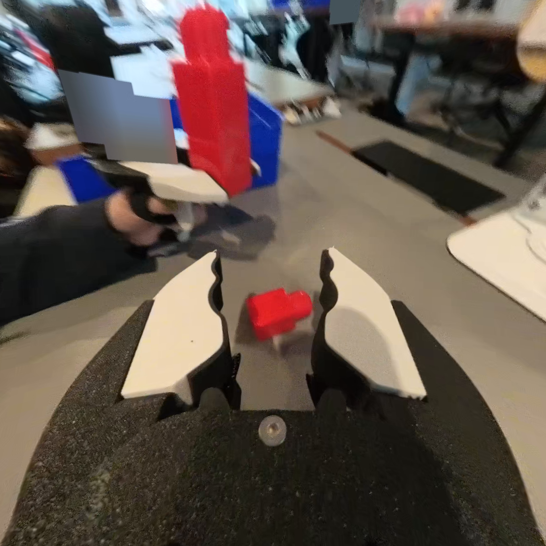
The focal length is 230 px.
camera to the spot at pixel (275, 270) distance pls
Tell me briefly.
Roughly 27.1 centimetres from the viewpoint.
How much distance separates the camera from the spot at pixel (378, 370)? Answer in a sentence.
It's 6.4 centimetres away.
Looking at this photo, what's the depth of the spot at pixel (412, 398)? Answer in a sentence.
It's roughly 5.8 centimetres from the lens.
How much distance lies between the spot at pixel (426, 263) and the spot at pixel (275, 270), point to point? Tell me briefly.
Approximately 17.6 centimetres.
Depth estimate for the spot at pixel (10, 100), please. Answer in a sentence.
Its depth is about 94.7 centimetres.
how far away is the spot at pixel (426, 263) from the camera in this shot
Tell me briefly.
Around 26.7 centimetres.
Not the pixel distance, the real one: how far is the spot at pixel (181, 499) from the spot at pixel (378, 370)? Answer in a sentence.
I get 5.3 centimetres.
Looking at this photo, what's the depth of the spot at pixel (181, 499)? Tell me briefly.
Looks like 4.0 centimetres.
